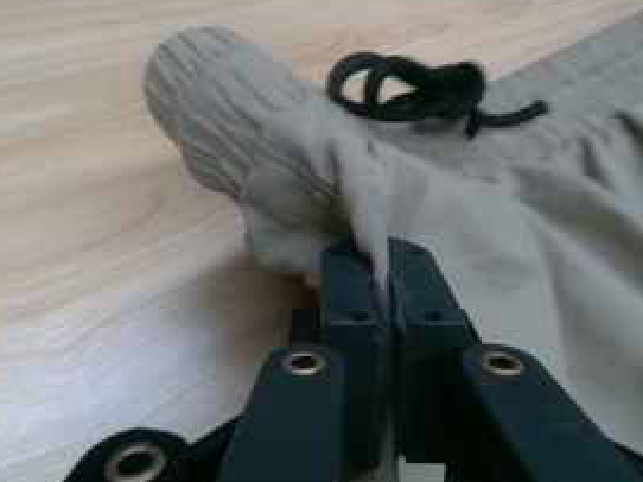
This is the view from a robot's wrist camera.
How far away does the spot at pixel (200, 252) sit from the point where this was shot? Depth: 188 millimeters.
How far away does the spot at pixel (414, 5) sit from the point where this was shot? Depth: 302 millimeters.
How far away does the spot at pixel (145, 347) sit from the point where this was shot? Depth: 165 millimeters.
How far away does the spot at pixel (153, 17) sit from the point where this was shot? Depth: 260 millimeters.
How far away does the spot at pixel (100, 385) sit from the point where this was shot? Depth: 156 millimeters.
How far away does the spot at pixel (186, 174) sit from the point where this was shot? Depth: 207 millimeters.
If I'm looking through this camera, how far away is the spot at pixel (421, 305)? Depth: 84 millimeters.
